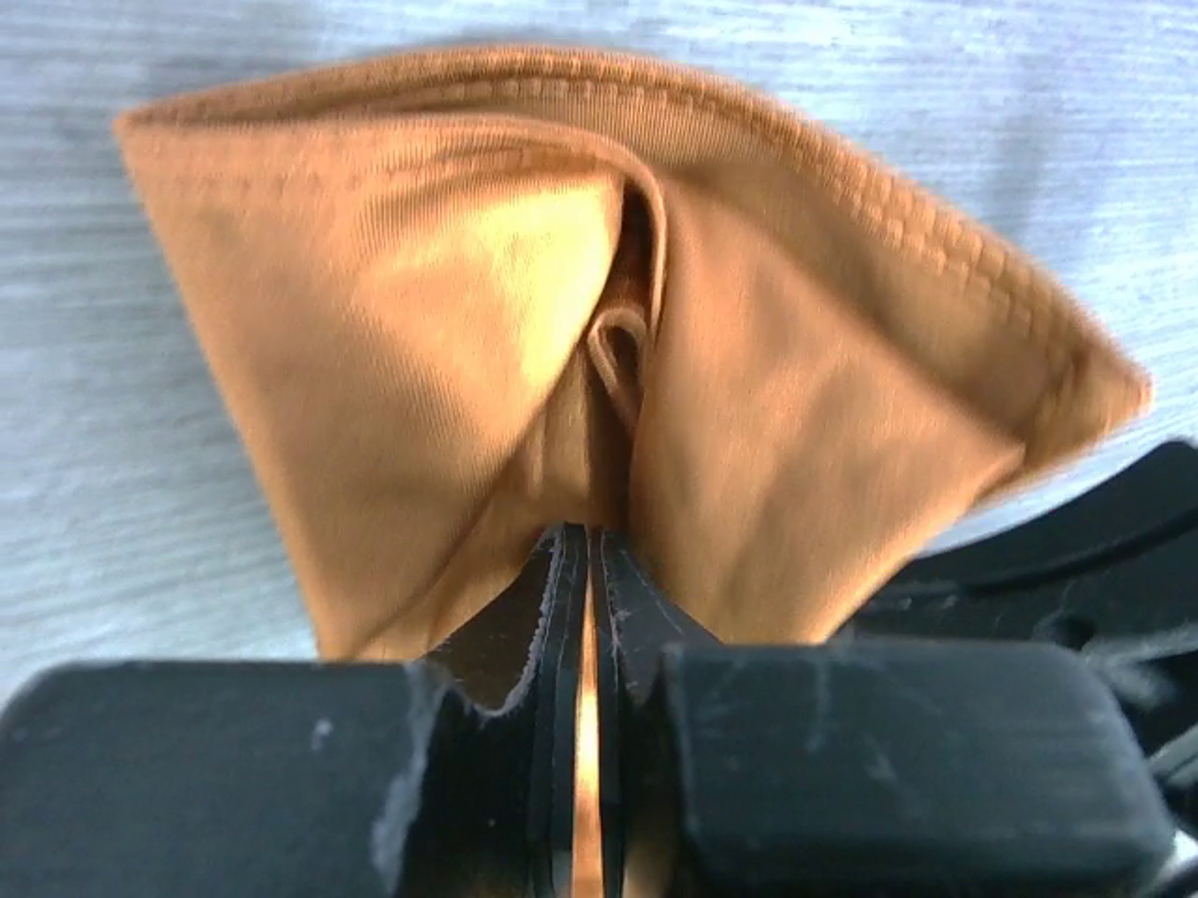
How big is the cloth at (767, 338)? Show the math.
True size ≈ 12.8 cm
Edge pixels: (210, 361), (1093, 325)
Apparent size = √((1093 - 210)² + (361 - 325)²) = 884 px
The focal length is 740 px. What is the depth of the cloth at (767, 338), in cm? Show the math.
Distance = focal length × true size / apparent size = 740 × 12.8 / 884 = 10.7 cm
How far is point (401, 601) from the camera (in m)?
0.13
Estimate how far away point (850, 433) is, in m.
0.11
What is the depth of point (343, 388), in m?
0.11
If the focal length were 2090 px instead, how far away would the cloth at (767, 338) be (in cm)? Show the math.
Distance = focal length × true size / apparent size = 2090 × 12.8 / 884 = 30.3 cm
